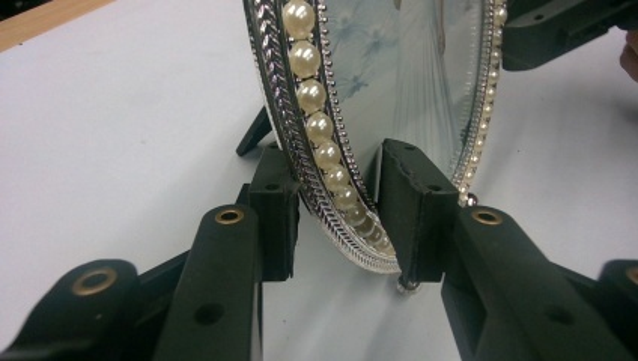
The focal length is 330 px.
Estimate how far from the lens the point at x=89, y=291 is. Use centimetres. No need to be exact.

approximately 6 centimetres

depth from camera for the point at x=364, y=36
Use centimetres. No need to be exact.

approximately 9 centimetres

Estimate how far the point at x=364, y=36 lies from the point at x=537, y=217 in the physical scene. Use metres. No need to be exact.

approximately 0.15 metres

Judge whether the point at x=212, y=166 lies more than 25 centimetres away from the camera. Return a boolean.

false

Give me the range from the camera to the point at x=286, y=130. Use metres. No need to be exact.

approximately 0.08 metres

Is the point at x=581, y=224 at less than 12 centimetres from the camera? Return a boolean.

false

